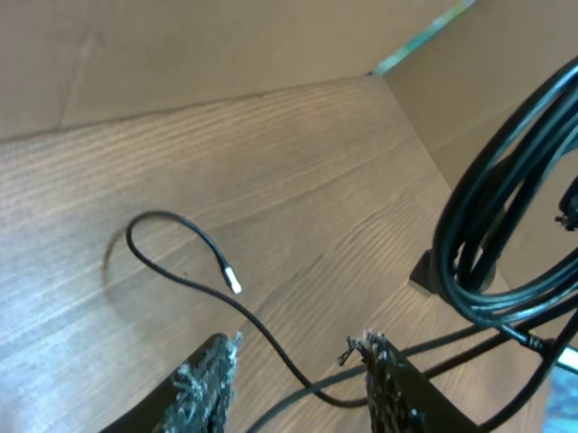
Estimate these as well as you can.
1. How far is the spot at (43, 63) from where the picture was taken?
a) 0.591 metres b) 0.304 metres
b
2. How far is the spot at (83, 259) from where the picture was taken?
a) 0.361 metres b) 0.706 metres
a
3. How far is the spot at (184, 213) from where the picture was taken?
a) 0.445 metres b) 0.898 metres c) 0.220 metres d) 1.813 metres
a
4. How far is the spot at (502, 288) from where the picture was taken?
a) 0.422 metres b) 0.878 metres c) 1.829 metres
b
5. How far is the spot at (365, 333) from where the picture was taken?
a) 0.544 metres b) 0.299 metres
a
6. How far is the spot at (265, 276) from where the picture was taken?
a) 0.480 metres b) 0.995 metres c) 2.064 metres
a
